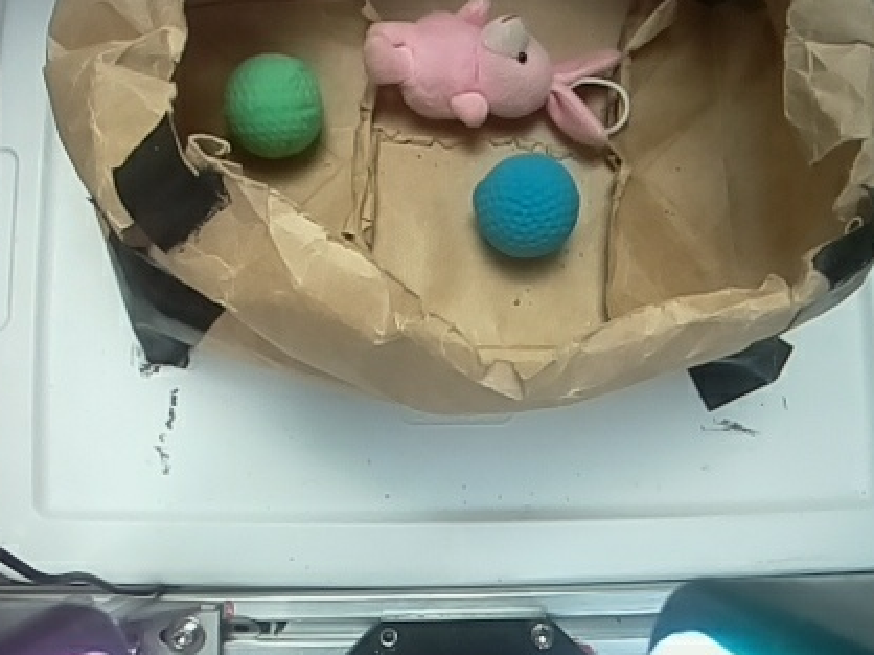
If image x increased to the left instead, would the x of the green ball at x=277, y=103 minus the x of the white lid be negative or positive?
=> positive
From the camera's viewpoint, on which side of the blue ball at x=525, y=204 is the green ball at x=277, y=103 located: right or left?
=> left
